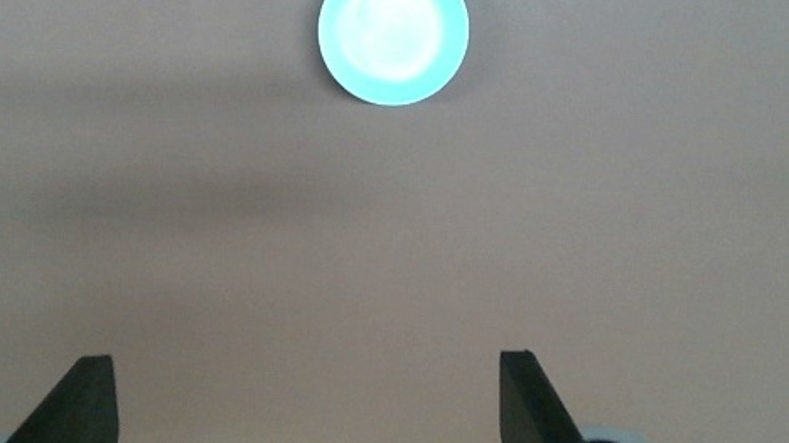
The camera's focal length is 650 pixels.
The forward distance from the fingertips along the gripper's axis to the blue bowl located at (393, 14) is 40.1 centimetres.
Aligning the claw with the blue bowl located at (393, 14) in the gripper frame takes 5.0 centimetres to the right and 10.9 centimetres up.
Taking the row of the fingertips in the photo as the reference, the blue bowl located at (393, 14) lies above it.
